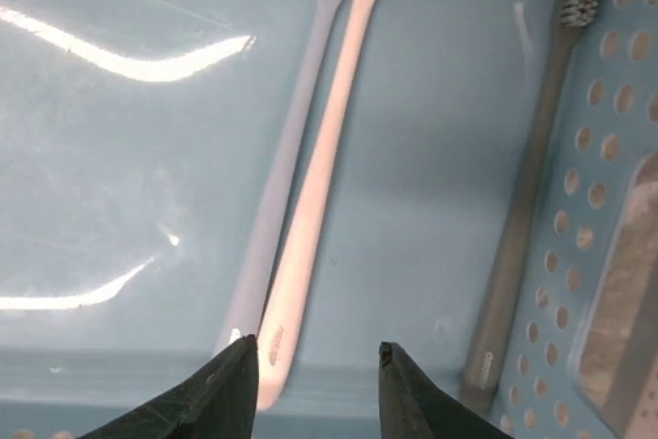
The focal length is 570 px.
Prompt: Follow the gripper's pointing line: does it get within 4.2 cm of the white toothbrush located at 247,302?
a: Yes b: No
Response: b

Prompt: Straight-line distance, gripper fingertips to the light-blue basket located at 28,113?
a: 5.5 cm b: 13.2 cm c: 3.6 cm d: 8.5 cm
Response: b

Prompt: Give the along-axis distance from the fingertip plane to the white toothbrush located at 247,302.
a: 5.4 cm b: 8.0 cm
Response: a

